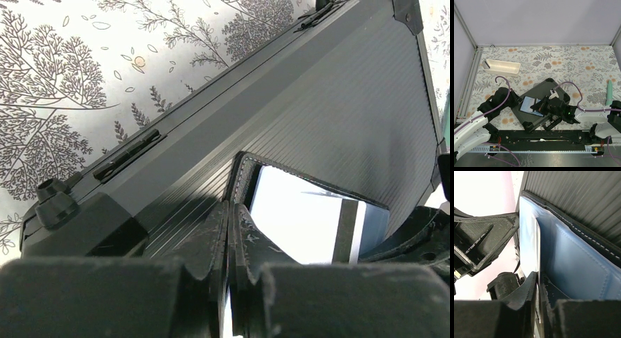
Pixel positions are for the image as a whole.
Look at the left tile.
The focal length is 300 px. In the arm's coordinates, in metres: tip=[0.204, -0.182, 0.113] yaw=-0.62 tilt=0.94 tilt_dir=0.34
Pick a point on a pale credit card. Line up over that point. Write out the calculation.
Pale credit card: at (297, 218)
Going straight down, the gripper lands at: (147, 180)
Offset right in the picture ≈ 0.043 m
Offset up in the picture ≈ -0.010 m
Picture right, in the arm's axes = (cos(yaw), sin(yaw)) = (cos(-0.62), sin(-0.62)) = (0.814, -0.581)
Picture up, in the arm's axes = (-sin(yaw), cos(yaw)) = (0.581, 0.814)
Move = offset right · picture right + offset up · picture up = 0.043 · (0.814, -0.581) + (-0.010) · (0.581, 0.814) = (0.029, -0.033) m
New position = tip + move = (0.204, -0.182) + (0.029, -0.033) = (0.233, -0.215) m
Distance to move = √(0.029² + (-0.033)²) = 0.044 m
Lined up to begin with (within 0.02 m)? 0.044 ≥ 0.02, so no
